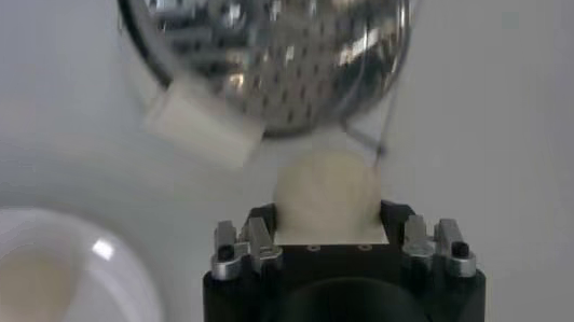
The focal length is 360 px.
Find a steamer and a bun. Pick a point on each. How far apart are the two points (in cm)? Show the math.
Steamer: pixel (264, 24), depth ≈ 37.5 cm
Bun: pixel (326, 193), depth ≈ 22.7 cm
Gap in the image plane ≈ 16.4 cm
Depth gap = 37.5 − 22.7 = 14.8 cm
Straight-line distance = √(gap in the image plane² + depth gap²) = √(16.4² + 14.8²) = 22.1 cm
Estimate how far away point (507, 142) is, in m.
0.46
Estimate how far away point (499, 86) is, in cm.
50.7
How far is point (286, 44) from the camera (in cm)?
38.5
